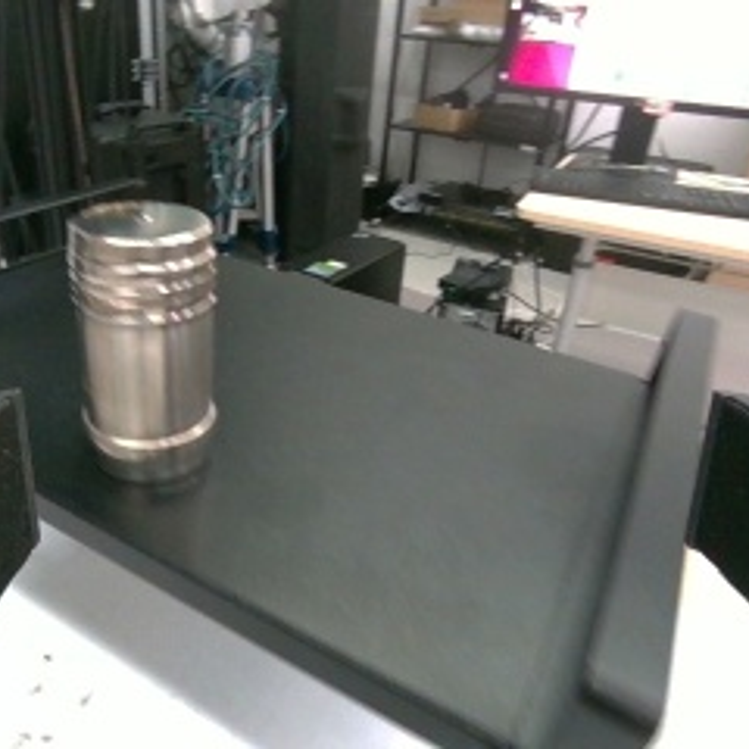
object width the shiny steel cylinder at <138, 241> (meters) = 0.037
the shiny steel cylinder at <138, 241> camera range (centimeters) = 17.9
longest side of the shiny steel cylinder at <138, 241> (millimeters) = 86
